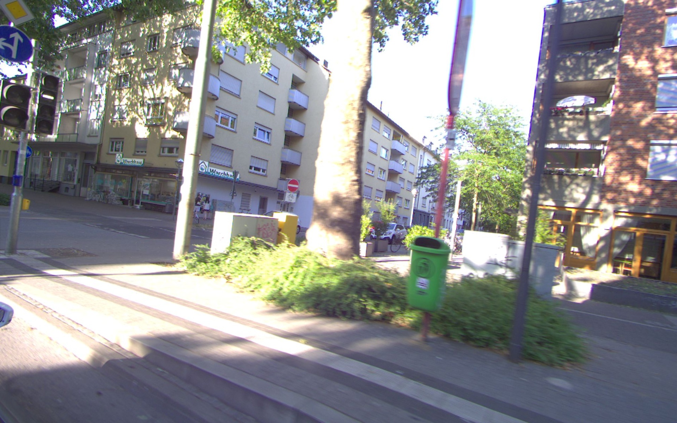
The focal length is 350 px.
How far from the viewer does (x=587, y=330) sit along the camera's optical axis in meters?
6.21

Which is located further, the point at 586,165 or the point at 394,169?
the point at 394,169

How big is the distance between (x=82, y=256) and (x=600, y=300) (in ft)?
41.7

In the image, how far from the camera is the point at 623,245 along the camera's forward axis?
16.9 meters

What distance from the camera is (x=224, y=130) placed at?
88.6 feet

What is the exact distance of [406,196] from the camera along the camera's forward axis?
54.2 m

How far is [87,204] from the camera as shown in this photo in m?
25.1

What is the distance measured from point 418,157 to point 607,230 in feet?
135

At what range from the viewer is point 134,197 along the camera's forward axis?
2872 cm

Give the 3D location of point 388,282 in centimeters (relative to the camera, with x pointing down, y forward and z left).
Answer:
(83, 492, -68)

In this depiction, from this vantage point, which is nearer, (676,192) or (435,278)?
(435,278)

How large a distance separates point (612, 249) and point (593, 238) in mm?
898

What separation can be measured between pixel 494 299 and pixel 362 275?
6.76 feet

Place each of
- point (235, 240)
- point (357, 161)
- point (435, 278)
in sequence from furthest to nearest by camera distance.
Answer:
point (235, 240) → point (357, 161) → point (435, 278)

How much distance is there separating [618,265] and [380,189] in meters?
28.5

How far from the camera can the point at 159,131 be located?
2670 centimetres

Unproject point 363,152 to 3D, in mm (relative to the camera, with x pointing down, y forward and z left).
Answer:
(-1039, 5471, -374)

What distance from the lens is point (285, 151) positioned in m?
32.6

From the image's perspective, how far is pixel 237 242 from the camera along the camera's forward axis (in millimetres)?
7126

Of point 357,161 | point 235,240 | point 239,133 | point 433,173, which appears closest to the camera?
point 357,161

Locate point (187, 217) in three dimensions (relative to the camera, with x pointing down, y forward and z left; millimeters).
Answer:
(-72, 7931, 3471)

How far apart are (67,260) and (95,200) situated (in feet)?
91.4

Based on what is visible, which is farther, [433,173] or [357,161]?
[433,173]
